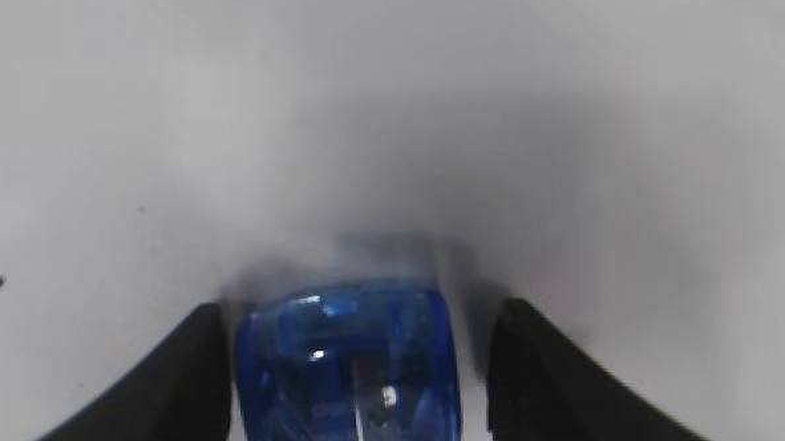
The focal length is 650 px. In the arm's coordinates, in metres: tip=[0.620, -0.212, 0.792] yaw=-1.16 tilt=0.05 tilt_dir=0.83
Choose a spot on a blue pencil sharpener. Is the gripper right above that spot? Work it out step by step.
Blue pencil sharpener: pixel (349, 400)
Where the gripper would land: (356, 320)
Offset right in the image ≈ 0.000 m
Offset up in the image ≈ -0.002 m
Image right, in the arm's axes = (cos(yaw), sin(yaw)) = (cos(-1.16), sin(-1.16)) = (0.399, -0.917)
Image up, in the arm's axes = (-sin(yaw), cos(yaw)) = (0.917, 0.399)
Move = offset right * image right + offset up * image up = 0.000 * (0.399, -0.917) + (-0.002) * (0.917, 0.399) = (-0.002, -0.001) m
New position = tip + move = (0.620, -0.212) + (-0.002, -0.001) = (0.618, -0.213) m
Length of the move = sqrt((-0.002)^2 + (-0.001)^2) = 0.002 m
Lined up (within 0.02 m)? 0.002 < 0.02, so yes
